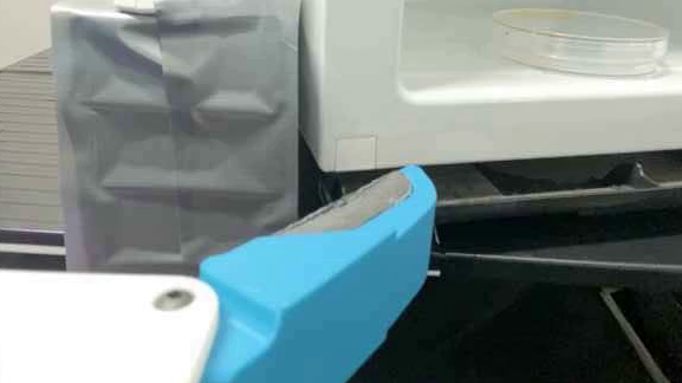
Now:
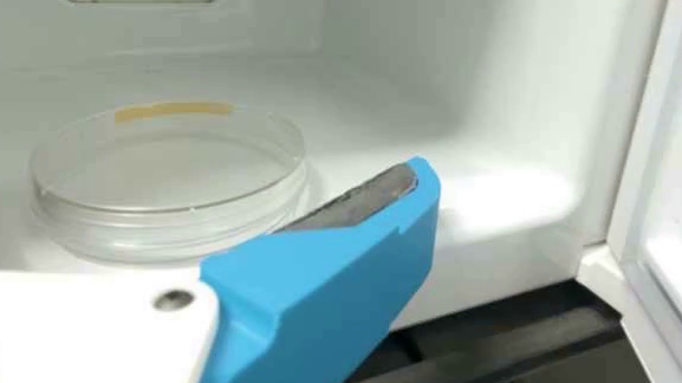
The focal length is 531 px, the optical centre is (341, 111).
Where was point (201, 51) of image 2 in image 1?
[469, 0]
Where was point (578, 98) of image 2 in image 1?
out of view
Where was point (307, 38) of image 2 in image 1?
out of view
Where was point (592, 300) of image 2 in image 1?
out of view
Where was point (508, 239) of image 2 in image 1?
out of view
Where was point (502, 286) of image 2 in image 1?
out of view
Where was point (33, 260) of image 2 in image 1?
[512, 71]
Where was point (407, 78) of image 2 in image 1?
[667, 14]
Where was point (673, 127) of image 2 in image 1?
out of view
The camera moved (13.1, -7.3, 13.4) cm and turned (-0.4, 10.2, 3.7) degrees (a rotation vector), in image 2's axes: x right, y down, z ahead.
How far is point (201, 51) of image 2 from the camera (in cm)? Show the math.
Match in image 1: (469, 0)
Lens distortion: small
Corrected for the turn = (469, 0) rotated by (0.4, -10.2, -3.7) degrees = (365, -6)
Disparity in x = 365 - 201 = 164 px
Pixels from centre = 365 - 341 = 24 px
Depth = (focal length · move right - pixels from centre · move ahead) / disparity = (531 · 13.1 - 24 · 13.4) / 164 = (6956.1 - 321.6) / 164 = 6634.5 / 164 = 40.5 cm
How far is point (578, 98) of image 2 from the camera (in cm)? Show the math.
Match in image 1: out of view, so can't triangulate
Depth by eye ≈ 20.0 cm
